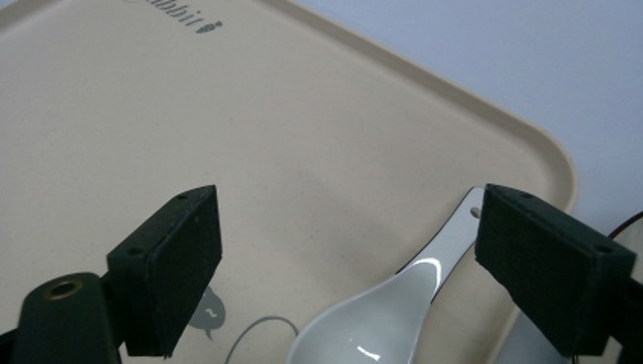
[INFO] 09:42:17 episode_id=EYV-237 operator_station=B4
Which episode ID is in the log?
EYV-237
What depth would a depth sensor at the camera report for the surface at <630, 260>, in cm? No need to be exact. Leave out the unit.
6
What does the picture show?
A robot gripper's two dark fingers are above a beige tray with a white spoon lying on it.
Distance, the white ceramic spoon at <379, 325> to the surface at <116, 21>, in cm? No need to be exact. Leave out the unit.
27
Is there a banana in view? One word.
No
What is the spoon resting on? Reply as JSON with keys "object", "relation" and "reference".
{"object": "spoon", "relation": "on", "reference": "tray"}
